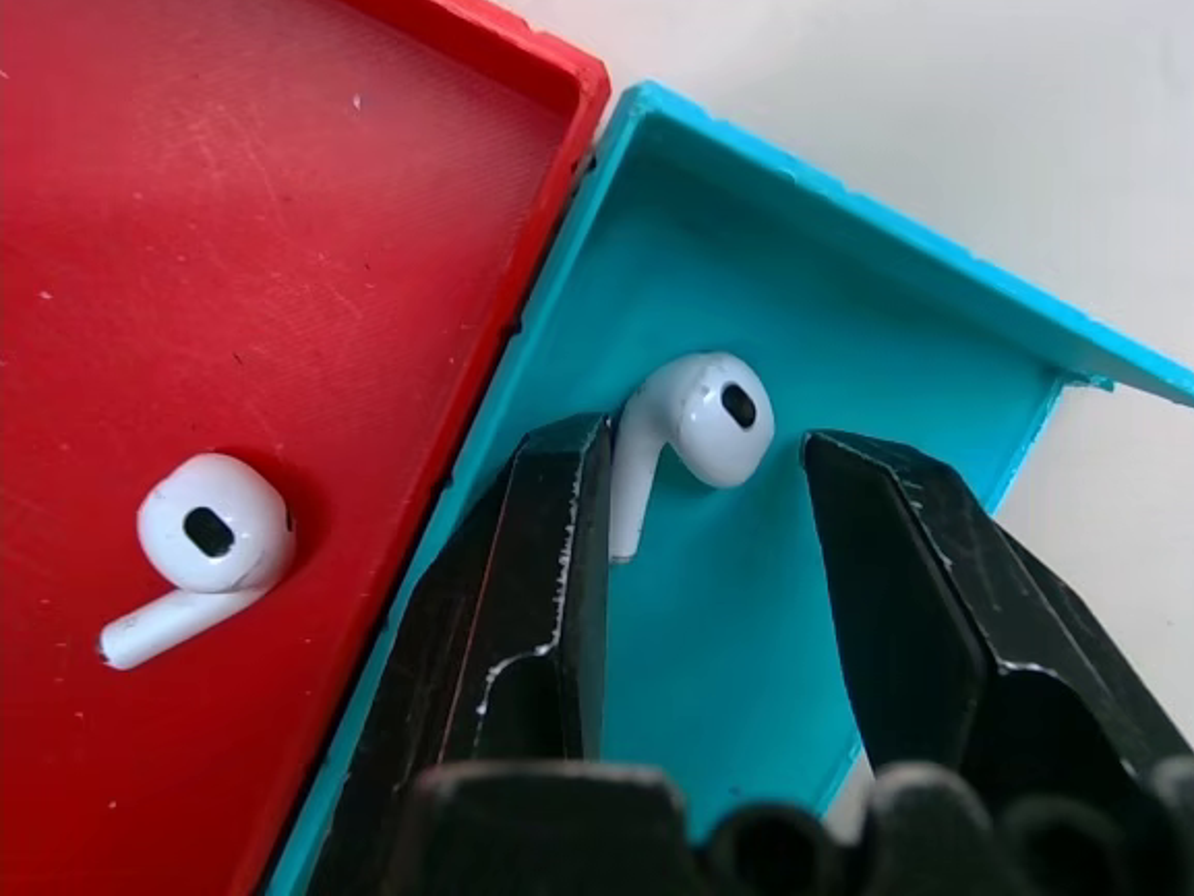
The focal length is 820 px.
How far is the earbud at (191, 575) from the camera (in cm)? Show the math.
Physical size: about 1.6 cm
Edges: (137, 514), (227, 616)
Size in pixels = sqrt((227 - 137)^2 + (616 - 514)^2) = 136 px
Depth = focal length * physical size / size in pixels = 820 * 1.6 / 136 = 9.6 cm
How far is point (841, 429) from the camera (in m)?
0.106
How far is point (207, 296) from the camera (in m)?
0.096
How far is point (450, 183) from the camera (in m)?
0.095
